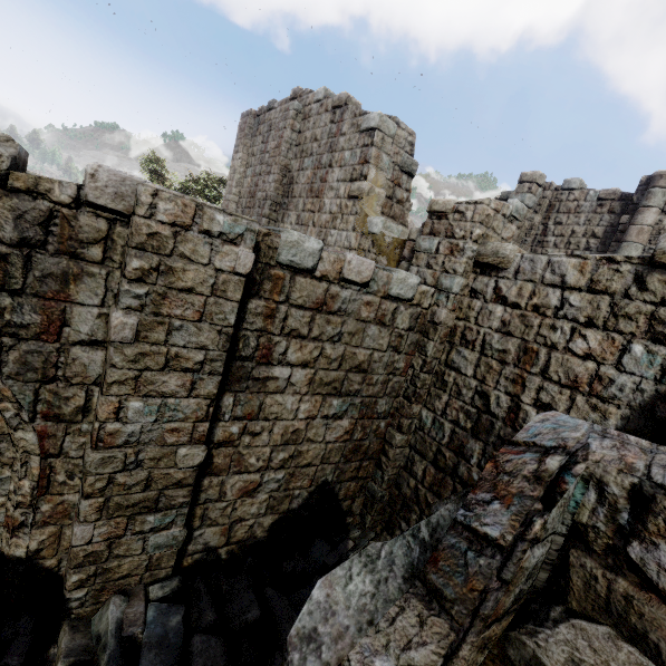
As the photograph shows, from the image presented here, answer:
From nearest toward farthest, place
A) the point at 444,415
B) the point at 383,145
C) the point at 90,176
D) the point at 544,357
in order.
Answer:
the point at 90,176
the point at 544,357
the point at 444,415
the point at 383,145

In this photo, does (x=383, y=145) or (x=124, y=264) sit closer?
(x=124, y=264)

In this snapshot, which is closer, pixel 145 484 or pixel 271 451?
pixel 145 484

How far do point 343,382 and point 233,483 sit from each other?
2.45m

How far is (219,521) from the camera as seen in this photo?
18.9 ft

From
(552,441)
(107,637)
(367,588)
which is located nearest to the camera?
(552,441)

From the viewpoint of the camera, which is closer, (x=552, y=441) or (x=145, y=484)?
(x=552, y=441)

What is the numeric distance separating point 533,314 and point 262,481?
17.5ft

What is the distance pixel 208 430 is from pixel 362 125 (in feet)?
31.2

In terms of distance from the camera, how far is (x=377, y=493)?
295 inches

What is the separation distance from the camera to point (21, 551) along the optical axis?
426 centimetres

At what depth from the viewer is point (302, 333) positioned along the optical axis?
5.59 meters

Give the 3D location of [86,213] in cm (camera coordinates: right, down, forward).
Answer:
(-253, -122, 369)

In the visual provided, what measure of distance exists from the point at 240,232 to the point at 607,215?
49.0 feet

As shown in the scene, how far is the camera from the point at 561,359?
5.45 metres

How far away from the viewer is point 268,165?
47.3 ft

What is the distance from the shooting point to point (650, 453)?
1.18 m

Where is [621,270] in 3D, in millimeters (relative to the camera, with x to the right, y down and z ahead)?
(4042, -872, 5016)

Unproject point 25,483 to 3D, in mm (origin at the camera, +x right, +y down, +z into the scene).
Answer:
(-3583, 1754, 4117)

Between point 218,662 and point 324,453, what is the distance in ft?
10.6

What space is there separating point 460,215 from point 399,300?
2083 mm

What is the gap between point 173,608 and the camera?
15.2 ft

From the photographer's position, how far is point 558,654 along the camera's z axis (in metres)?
1.09
